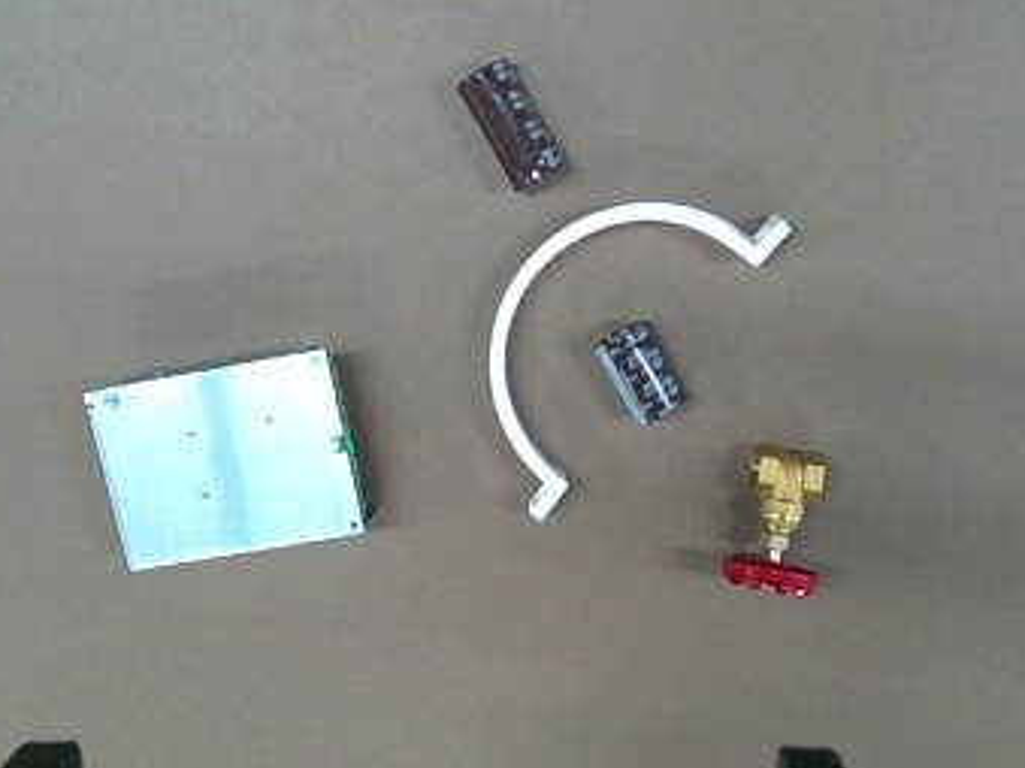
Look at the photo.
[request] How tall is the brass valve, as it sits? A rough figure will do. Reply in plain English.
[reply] Its top is 3 centimeters up.
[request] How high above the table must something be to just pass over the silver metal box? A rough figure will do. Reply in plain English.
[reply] It reaches 4 centimeters.
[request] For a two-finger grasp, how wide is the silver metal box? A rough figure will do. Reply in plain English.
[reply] The silver metal box: about 13 centimeters.
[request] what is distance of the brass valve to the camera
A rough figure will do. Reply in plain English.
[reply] Roughly 60 centimeters from the viewpoint.
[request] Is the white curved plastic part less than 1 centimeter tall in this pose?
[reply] No.
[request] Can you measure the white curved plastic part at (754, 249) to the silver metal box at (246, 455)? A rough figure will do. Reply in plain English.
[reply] Roughly 28 centimeters in a straight line.
